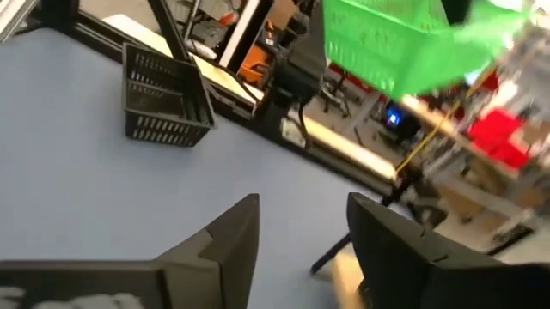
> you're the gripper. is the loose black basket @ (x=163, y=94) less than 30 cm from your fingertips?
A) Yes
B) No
B) No
